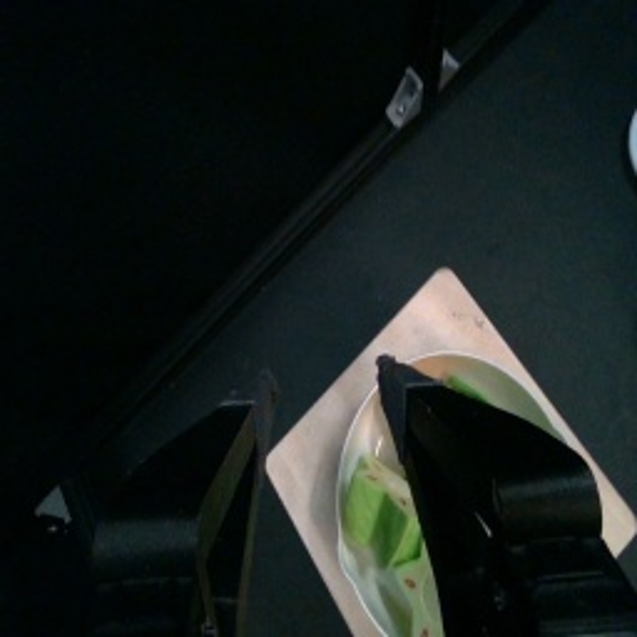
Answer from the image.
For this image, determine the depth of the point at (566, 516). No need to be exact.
3 inches
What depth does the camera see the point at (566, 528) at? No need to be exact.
3 inches
